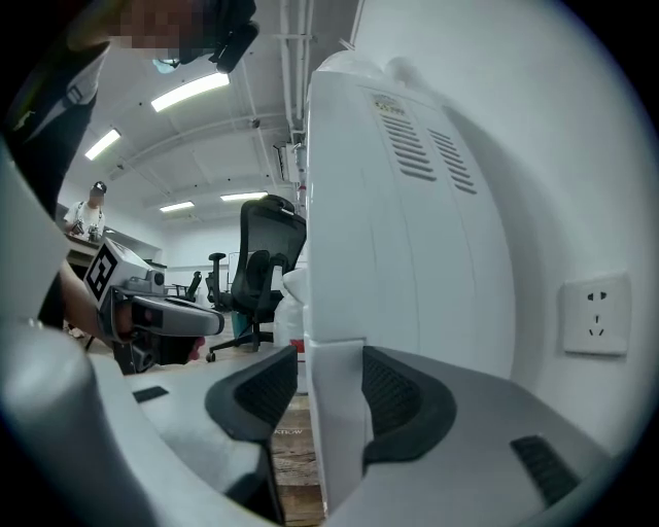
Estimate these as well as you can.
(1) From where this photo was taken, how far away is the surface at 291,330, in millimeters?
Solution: The camera is 608 mm from the surface at 291,330.
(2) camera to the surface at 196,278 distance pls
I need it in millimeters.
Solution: 3057 mm or so.
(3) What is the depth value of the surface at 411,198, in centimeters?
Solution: It's about 12.2 cm away.
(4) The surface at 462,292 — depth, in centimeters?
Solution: Around 11.7 cm.
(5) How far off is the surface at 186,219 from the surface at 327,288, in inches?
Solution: Around 238.8 in, point to point.
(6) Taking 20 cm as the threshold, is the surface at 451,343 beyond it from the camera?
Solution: no
